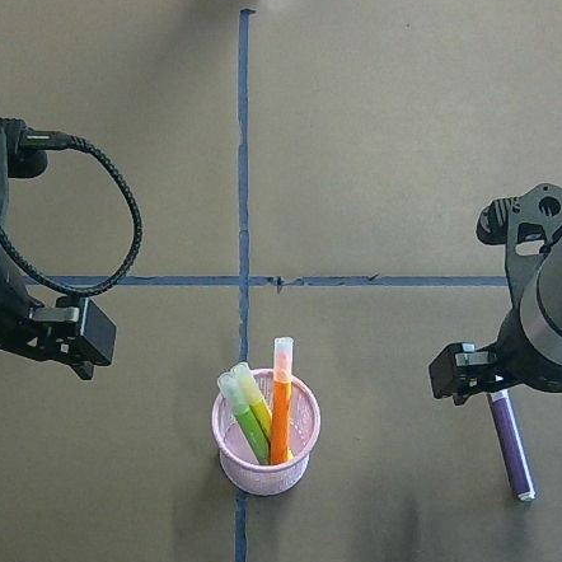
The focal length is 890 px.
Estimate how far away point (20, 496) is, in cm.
81.9
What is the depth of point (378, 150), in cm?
95.3
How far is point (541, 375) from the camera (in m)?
0.611
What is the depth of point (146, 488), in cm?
82.0
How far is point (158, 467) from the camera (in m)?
0.827
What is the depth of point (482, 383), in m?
0.691
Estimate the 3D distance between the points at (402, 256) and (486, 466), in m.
0.231
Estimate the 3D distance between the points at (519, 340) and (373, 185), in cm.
38.6
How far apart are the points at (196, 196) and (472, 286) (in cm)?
29.9
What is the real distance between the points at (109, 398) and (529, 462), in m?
0.401
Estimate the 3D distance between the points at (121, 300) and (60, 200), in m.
0.138
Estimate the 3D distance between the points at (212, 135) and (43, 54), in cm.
21.6
